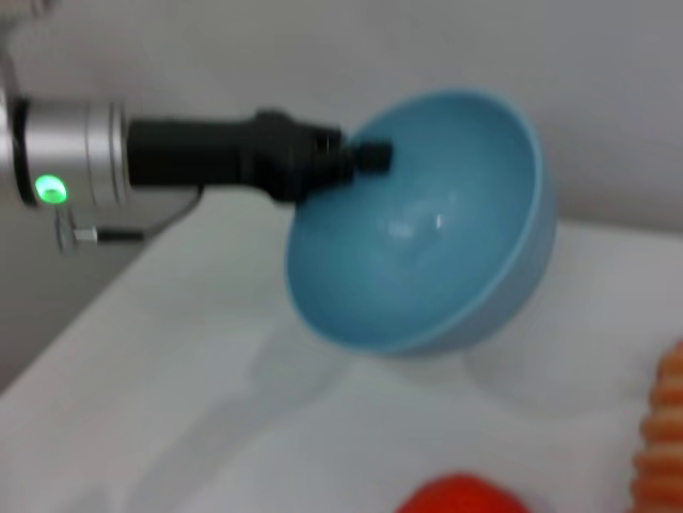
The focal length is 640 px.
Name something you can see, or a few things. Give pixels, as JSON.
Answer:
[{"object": "blue bowl", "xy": [427, 277]}]

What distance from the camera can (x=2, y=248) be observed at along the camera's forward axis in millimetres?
1302
